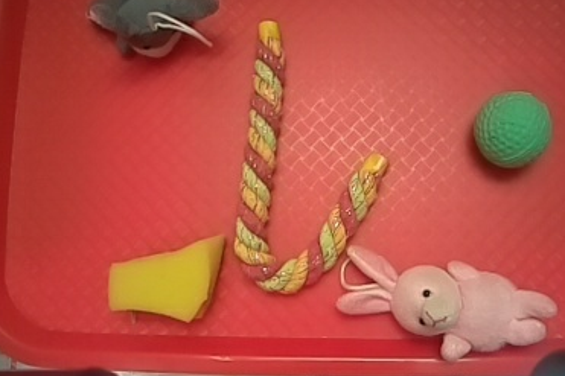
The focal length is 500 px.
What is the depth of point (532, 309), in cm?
25.9
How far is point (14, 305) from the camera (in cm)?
29.2
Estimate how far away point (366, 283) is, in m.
0.289
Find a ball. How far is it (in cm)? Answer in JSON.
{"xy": [513, 130], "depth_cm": 26.5}
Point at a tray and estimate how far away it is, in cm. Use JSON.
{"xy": [494, 14], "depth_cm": 30.3}
